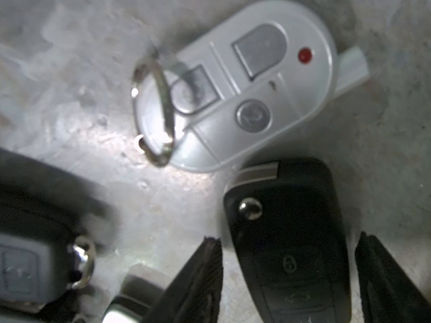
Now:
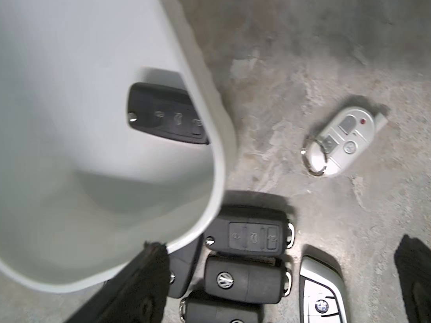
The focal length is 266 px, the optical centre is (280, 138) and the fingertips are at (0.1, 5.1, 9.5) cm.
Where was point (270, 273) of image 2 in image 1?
out of view
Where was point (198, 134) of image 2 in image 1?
out of view
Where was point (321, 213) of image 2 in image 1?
[167, 229]
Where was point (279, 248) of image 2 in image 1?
[44, 291]
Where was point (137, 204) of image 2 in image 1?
out of view
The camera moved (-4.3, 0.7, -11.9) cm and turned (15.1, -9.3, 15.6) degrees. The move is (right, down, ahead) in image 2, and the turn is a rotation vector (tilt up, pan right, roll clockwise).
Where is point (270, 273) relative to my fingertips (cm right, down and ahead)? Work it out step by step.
Match in image 1: out of view, so can't triangulate
Depth by eye ≈ 19.7 cm
Right of the camera ≈ -0.7 cm
Down from the camera ≈ 9.3 cm
From the fingertips = (right, down, depth) − fingertips = (-0.7, 9.3, 19.7) − (0.1, 5.1, 9.5) = (-0.8, 4.2, 10.2) cm
Between the fingers? no
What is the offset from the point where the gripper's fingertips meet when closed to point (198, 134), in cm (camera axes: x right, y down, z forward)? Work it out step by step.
Match in image 1: out of view, so can't triangulate
Depth by eye ≈ 18.5 cm
Right of the camera = (x − centre x) × depth / focal length = (198 − 280) × 18.5 / 266 = -5.7 cm
Down from the camera = (y − centre y) × depth / focal length = (134 − 138) × 18.5 / 266 = -0.3 cm
From the fingertips = (right, down, depth) − fingertips = (-5.7, -0.3, 18.5) − (0.1, 5.1, 9.5) = (-5.8, -5.4, 9.0) cm
Between the fingers? no
